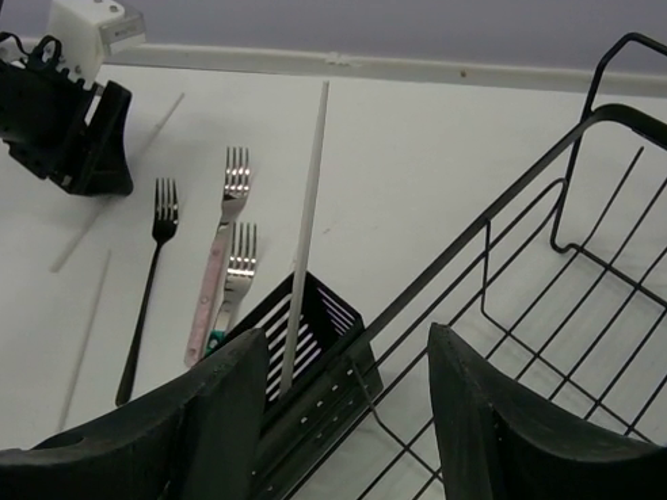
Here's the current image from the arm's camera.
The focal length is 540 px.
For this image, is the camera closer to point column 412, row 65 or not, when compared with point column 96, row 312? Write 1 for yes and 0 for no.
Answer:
0
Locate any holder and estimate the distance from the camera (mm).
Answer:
column 324, row 373, 268 millimetres
